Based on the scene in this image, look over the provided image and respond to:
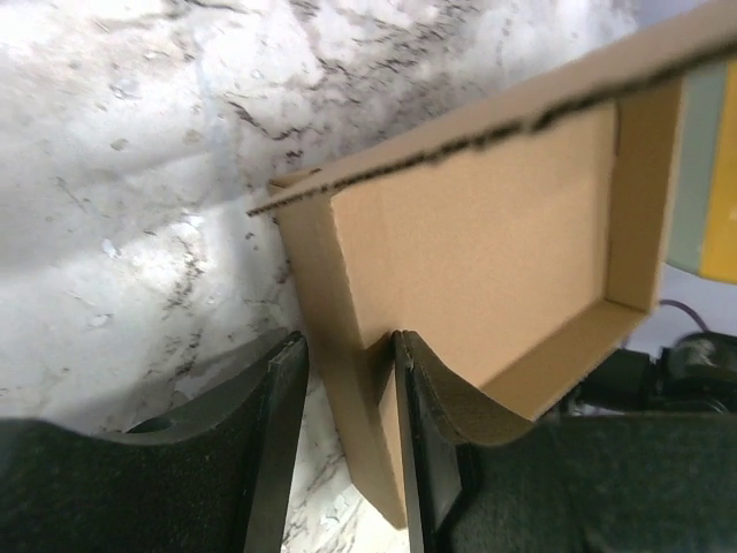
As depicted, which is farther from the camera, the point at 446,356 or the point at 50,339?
the point at 446,356

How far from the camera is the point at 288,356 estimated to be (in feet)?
0.38

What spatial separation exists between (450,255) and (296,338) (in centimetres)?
8.3

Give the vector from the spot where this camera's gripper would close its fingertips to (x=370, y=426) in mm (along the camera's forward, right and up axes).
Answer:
(2, 6, -30)

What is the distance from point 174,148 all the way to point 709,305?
74.9 cm

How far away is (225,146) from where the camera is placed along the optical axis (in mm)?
125

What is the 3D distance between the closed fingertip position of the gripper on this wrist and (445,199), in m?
0.07

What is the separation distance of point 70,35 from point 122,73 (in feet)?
0.04

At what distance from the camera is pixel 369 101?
0.17 metres

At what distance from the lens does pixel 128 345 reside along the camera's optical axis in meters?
0.11

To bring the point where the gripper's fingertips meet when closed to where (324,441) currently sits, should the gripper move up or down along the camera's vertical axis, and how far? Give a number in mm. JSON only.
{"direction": "down", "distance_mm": 42}

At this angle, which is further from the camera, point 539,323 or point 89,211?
point 539,323

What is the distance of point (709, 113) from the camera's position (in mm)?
373

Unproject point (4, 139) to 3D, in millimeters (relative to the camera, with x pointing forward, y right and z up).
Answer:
(87, -72, 28)

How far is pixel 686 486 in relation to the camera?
3.0cm

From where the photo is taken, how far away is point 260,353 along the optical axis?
14.4 centimetres

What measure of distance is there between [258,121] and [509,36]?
194 mm

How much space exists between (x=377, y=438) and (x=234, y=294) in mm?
68

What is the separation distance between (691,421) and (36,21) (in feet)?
0.41

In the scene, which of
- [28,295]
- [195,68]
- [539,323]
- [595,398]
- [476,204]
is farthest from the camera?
[595,398]

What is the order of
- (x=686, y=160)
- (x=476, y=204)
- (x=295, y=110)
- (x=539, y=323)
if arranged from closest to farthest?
1. (x=295, y=110)
2. (x=476, y=204)
3. (x=539, y=323)
4. (x=686, y=160)

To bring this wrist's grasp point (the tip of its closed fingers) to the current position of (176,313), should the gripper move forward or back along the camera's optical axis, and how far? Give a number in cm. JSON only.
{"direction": "back", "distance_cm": 3.0}

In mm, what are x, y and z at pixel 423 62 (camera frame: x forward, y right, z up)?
(194, 22, 95)

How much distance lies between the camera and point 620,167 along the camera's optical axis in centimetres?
26.2

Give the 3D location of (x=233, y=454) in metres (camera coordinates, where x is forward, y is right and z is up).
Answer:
(0.068, -0.021, -0.026)

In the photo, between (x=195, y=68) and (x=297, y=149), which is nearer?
(x=195, y=68)

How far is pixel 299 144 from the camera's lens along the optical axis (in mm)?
146
